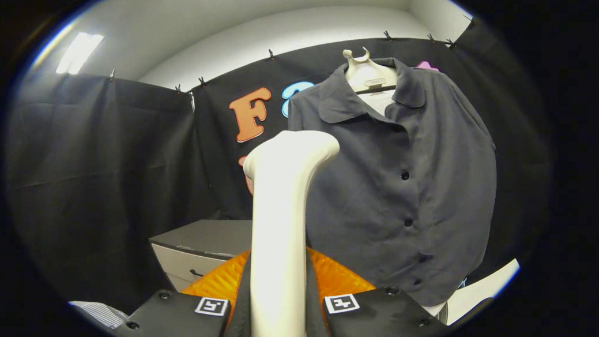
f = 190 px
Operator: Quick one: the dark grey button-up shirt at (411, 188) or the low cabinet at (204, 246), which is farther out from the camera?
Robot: the low cabinet
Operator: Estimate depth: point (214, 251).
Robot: 0.398 metres
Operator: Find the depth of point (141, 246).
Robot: 0.579 metres
